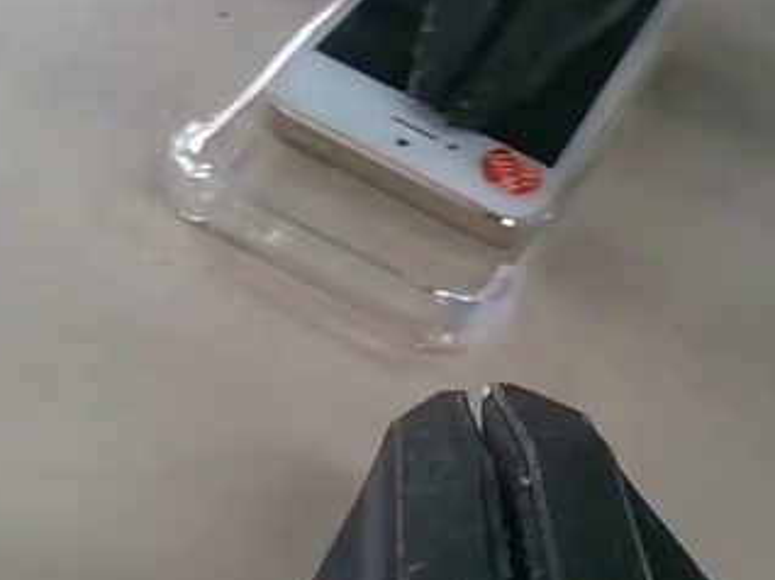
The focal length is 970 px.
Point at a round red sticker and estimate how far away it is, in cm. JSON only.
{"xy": [513, 174], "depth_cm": 16.9}
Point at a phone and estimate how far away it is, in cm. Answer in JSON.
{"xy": [344, 108], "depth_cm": 16.9}
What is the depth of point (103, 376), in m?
0.135
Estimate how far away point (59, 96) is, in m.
0.169
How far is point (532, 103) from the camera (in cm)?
17.8
